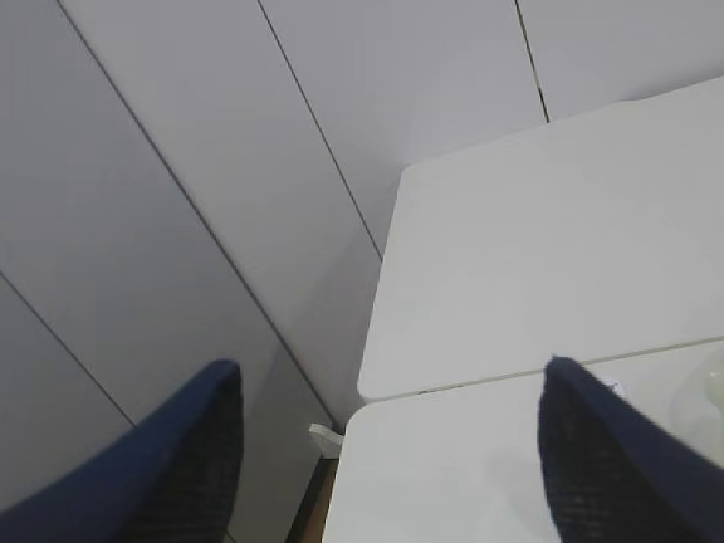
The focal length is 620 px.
<question>Of the two, point [712, 172] and point [186, 214], which one is farther back? Answer in a sentence.</question>
<answer>Between point [712, 172] and point [186, 214], the more distant from the lens is point [186, 214].</answer>
<question>What's the range from the camera to point [164, 375] (millimeters)? Tell me briefly.</question>
<answer>In camera coordinates, point [164, 375] has a depth of 1170 mm.</answer>
<question>How far does point [257, 441] lie from the point of view of this shot (millimeters)? Tell me briefly.</question>
<answer>The range from the camera to point [257, 441] is 1387 mm.</answer>
<question>Guess how far point [10, 340] is from the lens. (in millimeters) Tell me briefly.</question>
<answer>The camera's distance to point [10, 340] comes out to 927 mm.</answer>
<question>Please report the distance between the lens and point [483, 382]. (in millimeters) Tell me briefly.</question>
<answer>The z-distance from the camera to point [483, 382] is 656 mm.</answer>
